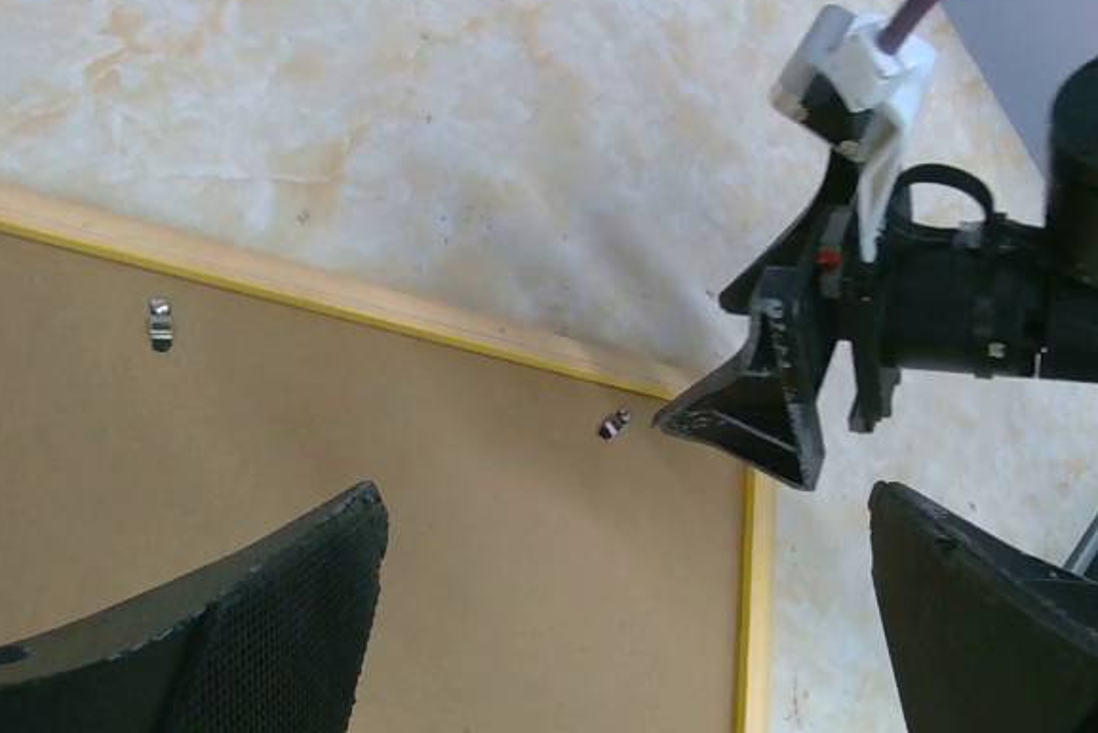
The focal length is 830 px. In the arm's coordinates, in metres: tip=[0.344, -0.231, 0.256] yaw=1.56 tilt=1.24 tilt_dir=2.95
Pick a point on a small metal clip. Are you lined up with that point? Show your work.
Small metal clip: pixel (158, 301)
Going straight down, the gripper lands at: (372, 601)
Offset right in the picture: about -0.098 m
Offset up in the picture: about 0.114 m
Picture right, in the arm's axes = (cos(yaw), sin(yaw)) = (cos(1.56), sin(1.56)) = (0.011, 1.000)
Picture up, in the arm's axes = (-sin(yaw), cos(yaw)) = (-1.000, 0.011)
Move = offset right * picture right + offset up * picture up = -0.098 * (0.011, 1.000) + 0.114 * (-1.000, 0.011) = (-0.115, -0.097) m
New position = tip + move = (0.344, -0.231) + (-0.115, -0.097) = (0.229, -0.328) m
Length of the move = sqrt((-0.115)^2 + (-0.097)^2) = 0.150 m
Lined up (within 0.02 m)? 0.150 >= 0.02, so no
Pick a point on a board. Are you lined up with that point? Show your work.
Board: pixel (52, 463)
Going straight down, the gripper lands at: (372, 601)
Offset right in the picture: about -0.122 m
Offset up in the picture: about 0.044 m
Picture right, in the arm's axes = (cos(yaw), sin(yaw)) = (cos(1.56), sin(1.56)) = (0.011, 1.000)
Picture up, in the arm's axes = (-sin(yaw), cos(yaw)) = (-1.000, 0.011)
Move = offset right * picture right + offset up * picture up = -0.122 * (0.011, 1.000) + 0.044 * (-1.000, 0.011) = (-0.045, -0.122) m
New position = tip + move = (0.344, -0.231) + (-0.045, -0.122) = (0.299, -0.353) m
Length of the move = sqrt((-0.045)^2 + (-0.122)^2) = 0.130 m
Lined up (within 0.02 m)? 0.130 >= 0.02, so no
